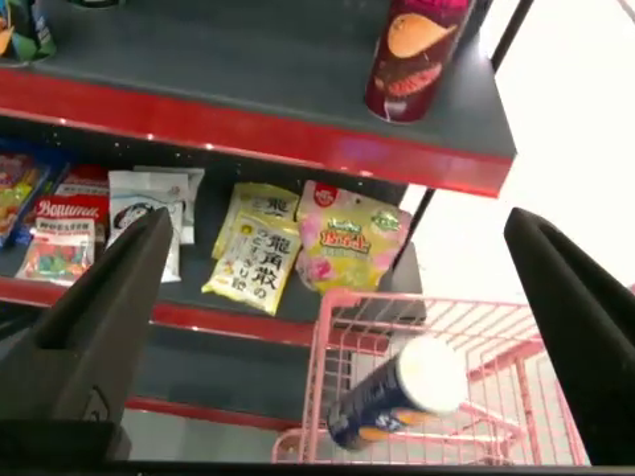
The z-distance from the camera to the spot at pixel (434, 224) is 1617mm.
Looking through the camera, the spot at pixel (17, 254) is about 719mm away.
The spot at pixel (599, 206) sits 1803mm from the camera.
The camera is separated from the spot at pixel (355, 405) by 487mm.
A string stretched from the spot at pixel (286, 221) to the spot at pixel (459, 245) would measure 942mm.
